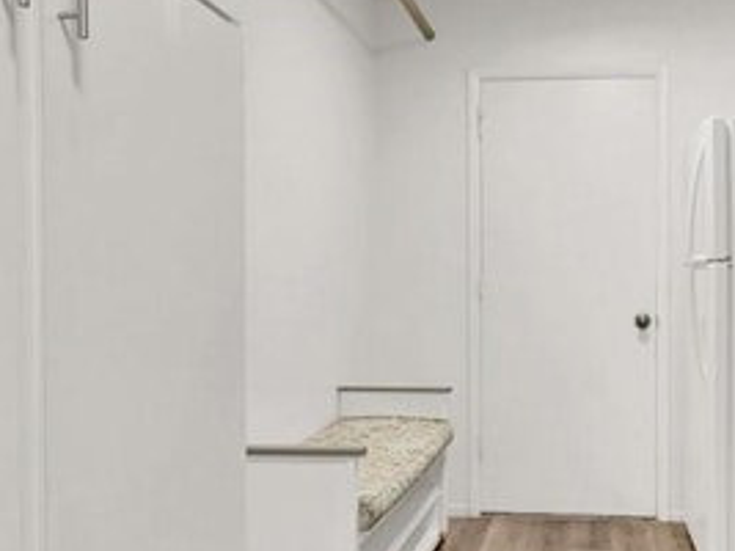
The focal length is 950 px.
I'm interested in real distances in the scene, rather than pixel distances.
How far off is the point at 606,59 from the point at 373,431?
2.12m

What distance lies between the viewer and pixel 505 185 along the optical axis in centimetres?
464

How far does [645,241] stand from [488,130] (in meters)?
0.94

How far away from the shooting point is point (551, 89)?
4.57 metres

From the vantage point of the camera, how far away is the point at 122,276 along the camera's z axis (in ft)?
4.61

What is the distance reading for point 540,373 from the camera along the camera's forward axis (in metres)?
4.60

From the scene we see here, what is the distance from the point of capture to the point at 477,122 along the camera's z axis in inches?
183

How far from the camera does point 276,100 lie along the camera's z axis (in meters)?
3.29

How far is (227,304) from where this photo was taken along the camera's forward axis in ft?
5.94

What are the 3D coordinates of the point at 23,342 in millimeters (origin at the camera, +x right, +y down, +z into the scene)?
(-402, 79, 1182)

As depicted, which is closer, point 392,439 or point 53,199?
point 53,199

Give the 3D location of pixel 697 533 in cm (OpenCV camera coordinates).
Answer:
(131, 102, 363)

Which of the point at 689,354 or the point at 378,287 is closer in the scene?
the point at 689,354

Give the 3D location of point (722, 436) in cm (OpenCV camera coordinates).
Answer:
(126, 57, 324)

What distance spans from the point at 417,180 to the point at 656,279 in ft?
4.21

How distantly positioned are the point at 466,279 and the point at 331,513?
2.27 meters

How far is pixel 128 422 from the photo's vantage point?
1425mm

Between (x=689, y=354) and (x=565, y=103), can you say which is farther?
(x=565, y=103)

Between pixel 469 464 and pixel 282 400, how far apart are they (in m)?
1.63

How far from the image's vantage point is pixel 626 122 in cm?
448

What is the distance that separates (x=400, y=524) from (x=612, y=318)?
165cm

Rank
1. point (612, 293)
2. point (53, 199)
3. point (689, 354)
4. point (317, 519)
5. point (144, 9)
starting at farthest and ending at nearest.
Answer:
point (612, 293), point (689, 354), point (317, 519), point (144, 9), point (53, 199)

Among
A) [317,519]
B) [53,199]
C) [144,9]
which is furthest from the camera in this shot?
[317,519]
